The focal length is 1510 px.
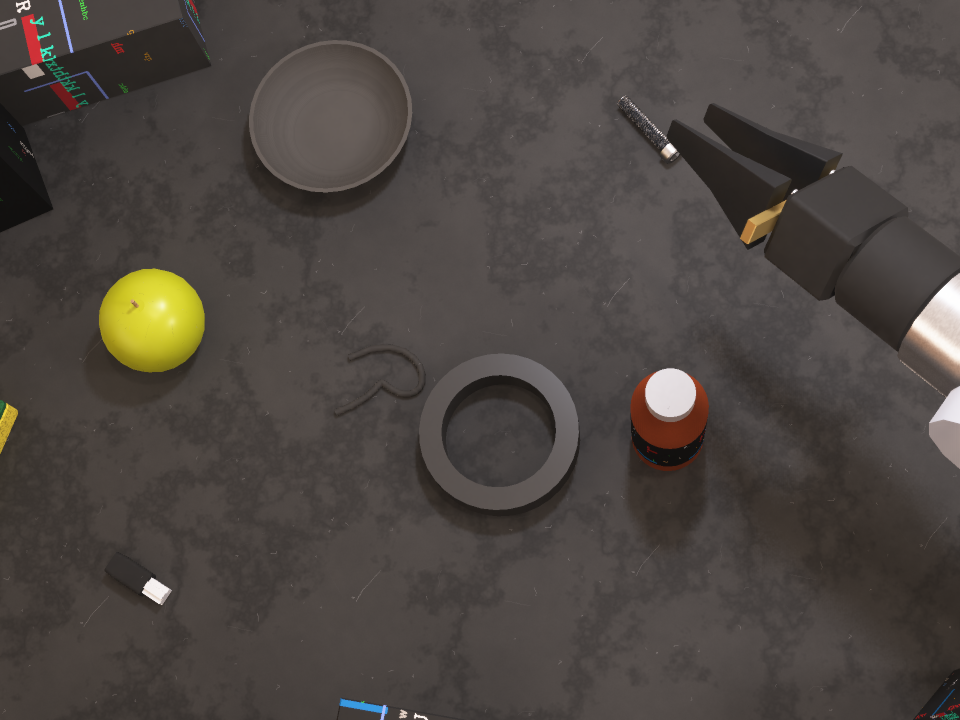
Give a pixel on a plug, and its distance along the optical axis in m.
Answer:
[136, 578], 1.010 m

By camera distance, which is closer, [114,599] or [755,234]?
[755,234]

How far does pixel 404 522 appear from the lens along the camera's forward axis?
39.92 inches

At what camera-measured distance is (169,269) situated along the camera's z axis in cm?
108.2

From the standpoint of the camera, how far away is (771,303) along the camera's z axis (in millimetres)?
1029

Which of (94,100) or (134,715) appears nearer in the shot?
(134,715)

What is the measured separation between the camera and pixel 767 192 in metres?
0.792

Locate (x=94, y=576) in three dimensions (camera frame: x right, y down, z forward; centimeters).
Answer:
(-26.1, 14.7, 102.6)

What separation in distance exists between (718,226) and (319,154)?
289 millimetres

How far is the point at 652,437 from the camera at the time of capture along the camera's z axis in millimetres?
929

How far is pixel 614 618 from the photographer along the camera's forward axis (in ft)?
3.223

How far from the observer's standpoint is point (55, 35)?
1058 mm

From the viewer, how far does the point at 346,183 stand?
3.503 ft

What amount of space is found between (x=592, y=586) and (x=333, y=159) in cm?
35.6

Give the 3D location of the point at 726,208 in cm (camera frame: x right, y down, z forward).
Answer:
(13.4, -8.2, 82.4)

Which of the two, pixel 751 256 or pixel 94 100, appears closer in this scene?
pixel 751 256

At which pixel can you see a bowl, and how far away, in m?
[330,116], 1.097 m

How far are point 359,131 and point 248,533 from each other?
0.980ft

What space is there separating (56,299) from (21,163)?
9.9 cm
